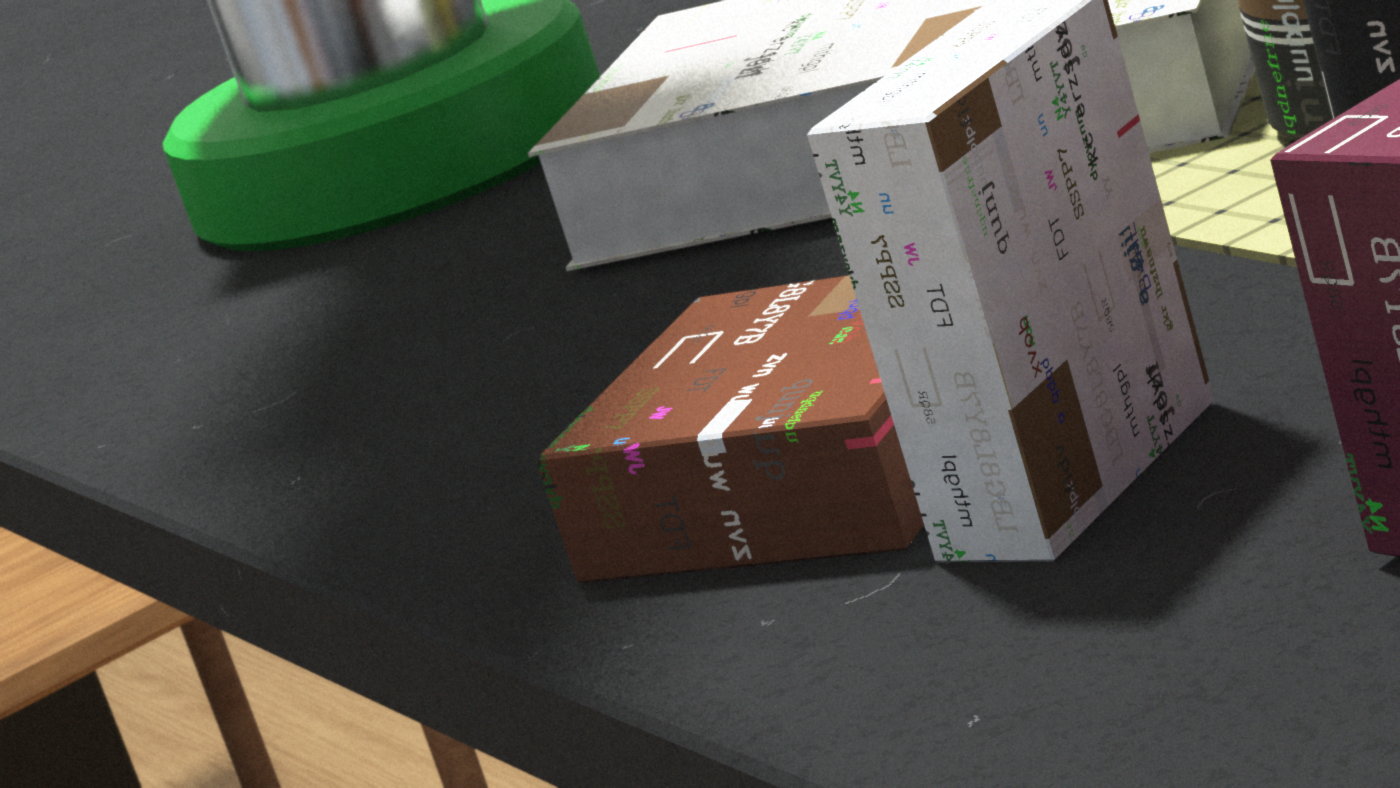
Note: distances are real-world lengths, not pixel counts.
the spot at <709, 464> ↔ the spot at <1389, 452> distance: 14.3 centimeters
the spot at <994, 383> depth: 58.2 centimeters
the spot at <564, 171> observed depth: 84.3 centimeters
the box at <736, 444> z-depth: 62.3 centimeters
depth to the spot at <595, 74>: 100.3 centimeters
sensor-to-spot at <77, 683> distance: 246.7 centimeters
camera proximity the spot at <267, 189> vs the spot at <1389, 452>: the spot at <1389, 452>
